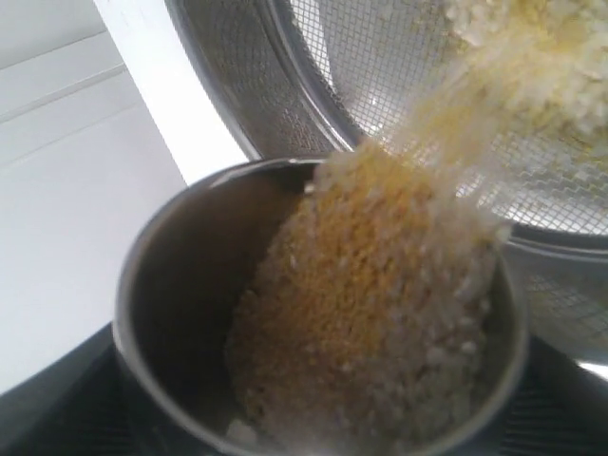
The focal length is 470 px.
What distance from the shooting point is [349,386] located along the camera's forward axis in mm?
78

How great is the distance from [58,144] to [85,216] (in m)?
0.123

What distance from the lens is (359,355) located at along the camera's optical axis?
0.283 feet

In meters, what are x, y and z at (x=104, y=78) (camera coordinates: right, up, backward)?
(-0.332, 0.216, -0.791)

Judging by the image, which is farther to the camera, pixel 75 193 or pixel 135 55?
pixel 75 193

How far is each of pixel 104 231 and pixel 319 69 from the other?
726mm

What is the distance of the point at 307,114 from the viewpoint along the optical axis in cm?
18.8

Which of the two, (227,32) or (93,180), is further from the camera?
(93,180)

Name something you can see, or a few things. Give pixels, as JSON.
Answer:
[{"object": "mesh", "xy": [380, 57]}, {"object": "small steel cup", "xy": [128, 314]}]

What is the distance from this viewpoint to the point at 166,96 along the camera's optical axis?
0.355 m

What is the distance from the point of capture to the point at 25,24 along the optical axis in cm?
70.8

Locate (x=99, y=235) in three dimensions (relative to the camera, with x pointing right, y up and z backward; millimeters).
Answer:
(-350, -48, -810)

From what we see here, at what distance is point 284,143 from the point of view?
179 mm

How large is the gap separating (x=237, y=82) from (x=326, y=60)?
0.036 meters

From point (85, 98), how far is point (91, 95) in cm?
1.2

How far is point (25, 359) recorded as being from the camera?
75.5 cm

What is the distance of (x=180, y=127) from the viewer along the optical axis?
0.368 metres

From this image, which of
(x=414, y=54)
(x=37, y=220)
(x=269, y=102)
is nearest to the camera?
(x=414, y=54)
